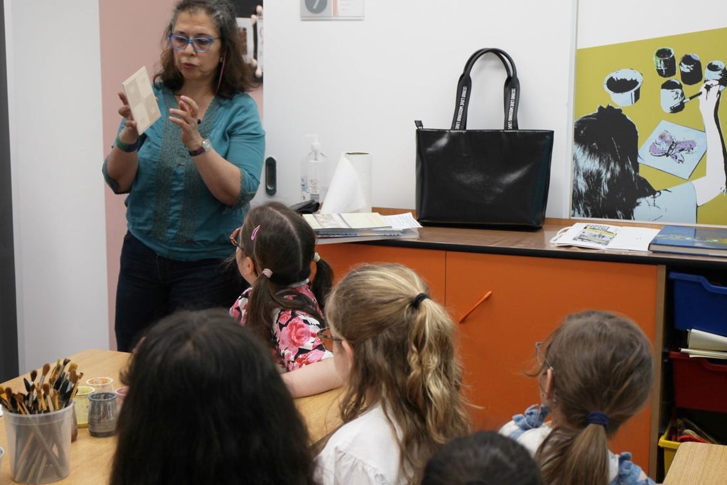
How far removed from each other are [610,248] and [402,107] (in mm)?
1008

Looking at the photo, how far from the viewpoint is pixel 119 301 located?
9.53 ft

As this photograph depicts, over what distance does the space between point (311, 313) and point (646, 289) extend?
1008 mm

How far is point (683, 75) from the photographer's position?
298 cm

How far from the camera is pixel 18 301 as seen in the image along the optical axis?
386 cm

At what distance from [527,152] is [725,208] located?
697 millimetres

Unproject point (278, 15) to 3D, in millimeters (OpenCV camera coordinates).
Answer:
(-322, -865, 3453)

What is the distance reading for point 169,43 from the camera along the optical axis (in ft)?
9.60

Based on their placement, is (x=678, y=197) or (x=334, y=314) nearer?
(x=334, y=314)

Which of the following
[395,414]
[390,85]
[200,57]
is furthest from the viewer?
[390,85]

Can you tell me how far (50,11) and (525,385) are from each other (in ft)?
7.90

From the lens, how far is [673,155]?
3027mm

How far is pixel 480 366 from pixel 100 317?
186 centimetres

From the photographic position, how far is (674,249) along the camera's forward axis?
2.59 m

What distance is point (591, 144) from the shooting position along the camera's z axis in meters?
3.13

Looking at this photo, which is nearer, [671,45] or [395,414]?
[395,414]

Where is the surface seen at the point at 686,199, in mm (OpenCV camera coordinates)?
(1086, -143, 3033)

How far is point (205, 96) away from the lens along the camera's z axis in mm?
2914

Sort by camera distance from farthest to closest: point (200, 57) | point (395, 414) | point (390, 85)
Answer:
point (390, 85)
point (200, 57)
point (395, 414)

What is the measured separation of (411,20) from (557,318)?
1.22 metres

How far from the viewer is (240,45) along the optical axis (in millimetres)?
2891

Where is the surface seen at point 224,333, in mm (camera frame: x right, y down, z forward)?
(-167, 110, 1096)

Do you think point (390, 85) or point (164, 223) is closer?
point (164, 223)
